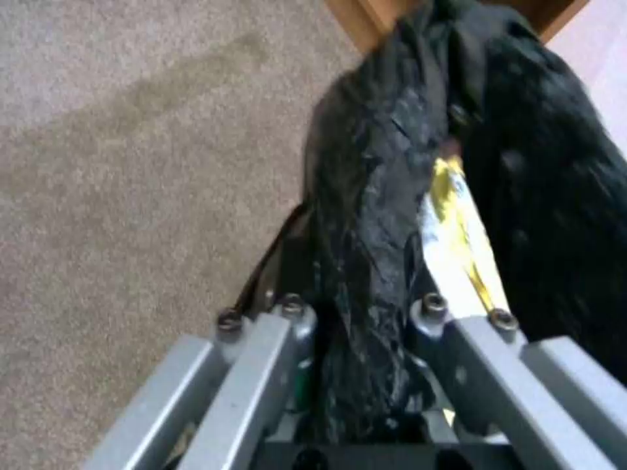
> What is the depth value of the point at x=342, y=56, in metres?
0.602
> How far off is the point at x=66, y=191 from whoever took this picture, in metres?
0.296
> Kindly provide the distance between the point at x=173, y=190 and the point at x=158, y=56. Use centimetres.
14.2
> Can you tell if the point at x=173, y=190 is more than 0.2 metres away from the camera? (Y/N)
Y
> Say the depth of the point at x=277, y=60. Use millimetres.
505
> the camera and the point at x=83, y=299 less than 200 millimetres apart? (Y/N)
N
